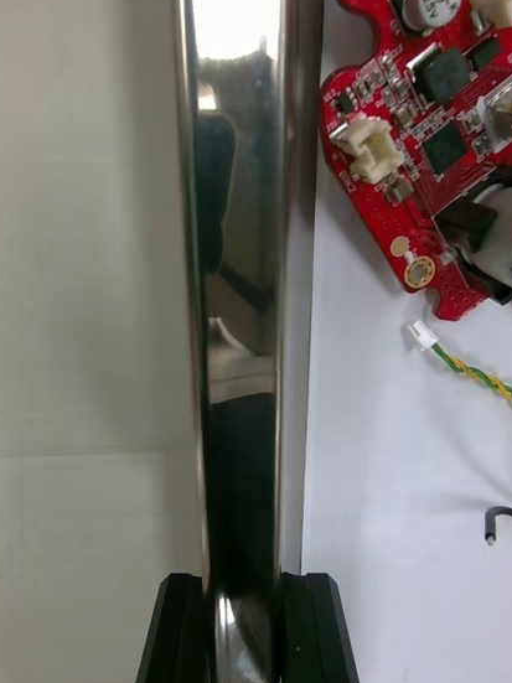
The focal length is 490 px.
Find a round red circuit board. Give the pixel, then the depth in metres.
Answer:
[449,140], 0.097 metres

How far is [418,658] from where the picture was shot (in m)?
0.154

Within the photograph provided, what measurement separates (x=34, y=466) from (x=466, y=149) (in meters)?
0.116

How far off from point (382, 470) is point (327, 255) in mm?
58

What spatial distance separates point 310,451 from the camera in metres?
0.119

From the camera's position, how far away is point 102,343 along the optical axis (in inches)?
4.07

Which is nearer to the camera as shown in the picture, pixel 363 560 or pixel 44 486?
pixel 44 486

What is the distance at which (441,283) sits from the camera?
0.106 meters

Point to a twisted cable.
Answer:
(497, 383)

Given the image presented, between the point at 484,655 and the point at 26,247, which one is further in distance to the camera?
the point at 484,655

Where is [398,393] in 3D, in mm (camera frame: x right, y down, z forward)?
(34, 12, 116)

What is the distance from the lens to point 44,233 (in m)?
0.094

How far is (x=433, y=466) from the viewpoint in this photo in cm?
12.6

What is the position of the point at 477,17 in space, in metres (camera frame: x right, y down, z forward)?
(0.040, -0.059, 0.089)

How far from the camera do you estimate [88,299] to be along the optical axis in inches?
3.93

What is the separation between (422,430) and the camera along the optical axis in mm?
121
